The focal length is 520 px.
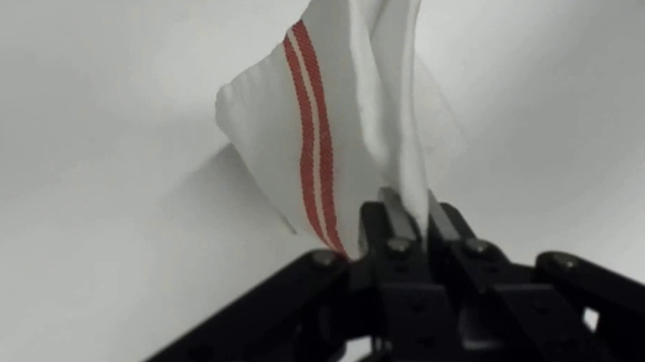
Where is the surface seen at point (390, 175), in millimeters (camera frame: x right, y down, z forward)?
(22, -2, 170)

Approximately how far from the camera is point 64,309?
0.485 meters

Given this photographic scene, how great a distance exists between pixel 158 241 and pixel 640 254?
460mm

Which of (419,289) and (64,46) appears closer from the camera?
(419,289)

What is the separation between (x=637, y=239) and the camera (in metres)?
0.505

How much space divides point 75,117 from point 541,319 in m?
0.487

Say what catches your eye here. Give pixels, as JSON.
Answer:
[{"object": "cloth", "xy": [263, 117]}]

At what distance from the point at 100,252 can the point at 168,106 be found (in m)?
0.153

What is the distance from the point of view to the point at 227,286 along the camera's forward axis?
491mm

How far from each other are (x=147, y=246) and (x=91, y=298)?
0.071 meters

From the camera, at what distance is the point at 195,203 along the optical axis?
0.491 m

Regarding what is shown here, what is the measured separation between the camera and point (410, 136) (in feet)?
0.561

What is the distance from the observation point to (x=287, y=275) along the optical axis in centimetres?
11.7

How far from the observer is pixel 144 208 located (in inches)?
19.26

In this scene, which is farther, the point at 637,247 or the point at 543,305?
the point at 637,247

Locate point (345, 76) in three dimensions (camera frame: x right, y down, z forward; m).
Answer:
(0.008, -0.037, 0.182)

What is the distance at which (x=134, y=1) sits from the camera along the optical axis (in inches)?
19.44

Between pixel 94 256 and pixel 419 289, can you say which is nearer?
pixel 419 289
